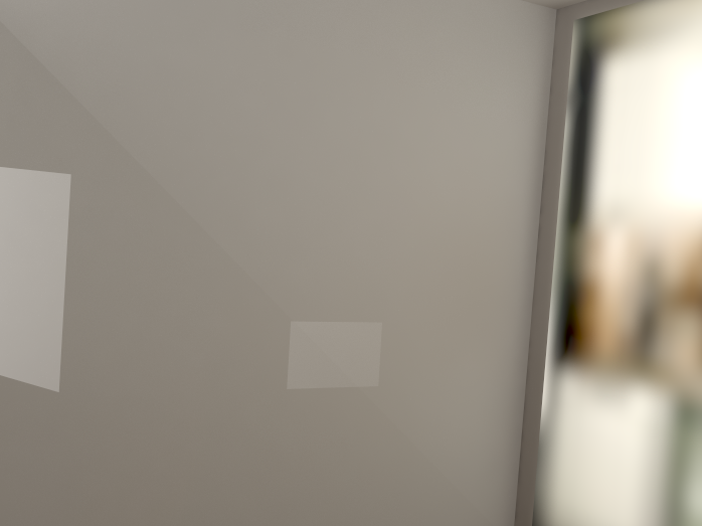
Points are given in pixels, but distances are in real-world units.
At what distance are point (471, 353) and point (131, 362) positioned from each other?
1.68 m

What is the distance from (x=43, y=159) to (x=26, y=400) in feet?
3.01

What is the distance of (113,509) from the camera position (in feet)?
11.7

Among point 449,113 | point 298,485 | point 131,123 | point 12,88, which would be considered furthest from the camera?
point 449,113

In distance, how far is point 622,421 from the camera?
155 inches

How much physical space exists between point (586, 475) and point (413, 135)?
5.78 ft

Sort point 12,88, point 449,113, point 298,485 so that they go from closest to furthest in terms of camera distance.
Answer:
point 12,88
point 298,485
point 449,113

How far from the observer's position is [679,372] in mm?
3683

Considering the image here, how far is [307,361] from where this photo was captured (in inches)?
155

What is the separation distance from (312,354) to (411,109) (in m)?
1.22

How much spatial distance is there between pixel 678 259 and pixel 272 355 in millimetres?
1763

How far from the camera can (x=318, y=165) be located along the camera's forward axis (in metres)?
3.93

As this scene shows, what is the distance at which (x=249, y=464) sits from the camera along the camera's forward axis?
3832mm

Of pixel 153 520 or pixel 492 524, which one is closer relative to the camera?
pixel 153 520

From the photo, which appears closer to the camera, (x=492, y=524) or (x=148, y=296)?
(x=148, y=296)

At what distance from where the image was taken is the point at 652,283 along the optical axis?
3845mm

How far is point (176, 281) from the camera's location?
3643 mm

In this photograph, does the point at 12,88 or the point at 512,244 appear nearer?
the point at 12,88

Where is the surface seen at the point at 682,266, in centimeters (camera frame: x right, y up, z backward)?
(138, -1, -371)

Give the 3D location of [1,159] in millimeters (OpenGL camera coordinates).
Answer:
(-1294, 383, -3303)

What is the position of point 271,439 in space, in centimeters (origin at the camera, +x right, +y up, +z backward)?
(-35, -77, -387)

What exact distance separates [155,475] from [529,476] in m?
1.91

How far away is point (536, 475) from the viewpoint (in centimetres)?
440
